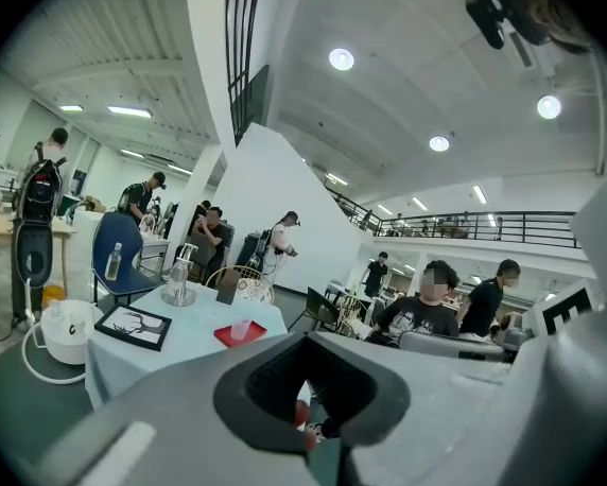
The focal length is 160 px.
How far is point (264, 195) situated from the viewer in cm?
340.8

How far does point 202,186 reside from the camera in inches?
93.10

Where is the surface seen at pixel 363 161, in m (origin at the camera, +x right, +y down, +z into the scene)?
(2.306, -3.168, 5.691)

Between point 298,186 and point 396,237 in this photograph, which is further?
point 396,237

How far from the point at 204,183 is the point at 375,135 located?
500.7 centimetres

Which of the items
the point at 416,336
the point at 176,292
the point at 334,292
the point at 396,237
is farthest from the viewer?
the point at 396,237

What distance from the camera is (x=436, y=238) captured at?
11.582 feet

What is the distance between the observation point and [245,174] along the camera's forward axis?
3.29 m

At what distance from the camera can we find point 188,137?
257.0cm

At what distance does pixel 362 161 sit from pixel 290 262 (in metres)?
4.90

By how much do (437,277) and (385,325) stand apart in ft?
1.50

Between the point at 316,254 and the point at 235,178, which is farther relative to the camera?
the point at 316,254

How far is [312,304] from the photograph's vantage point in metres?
1.80

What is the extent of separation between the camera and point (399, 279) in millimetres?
5017

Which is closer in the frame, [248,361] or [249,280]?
[248,361]

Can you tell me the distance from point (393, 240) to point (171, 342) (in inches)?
216.64

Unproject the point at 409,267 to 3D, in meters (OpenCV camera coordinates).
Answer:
(3.531, 0.800, 4.760)

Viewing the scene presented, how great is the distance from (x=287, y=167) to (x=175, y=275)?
368.2 centimetres

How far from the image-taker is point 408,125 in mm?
3495

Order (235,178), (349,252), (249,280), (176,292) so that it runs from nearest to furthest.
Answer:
(176,292) → (249,280) → (235,178) → (349,252)

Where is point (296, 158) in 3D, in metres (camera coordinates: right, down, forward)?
(-0.165, -2.045, 3.656)

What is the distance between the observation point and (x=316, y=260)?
12.526ft

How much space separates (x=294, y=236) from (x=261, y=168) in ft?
5.62
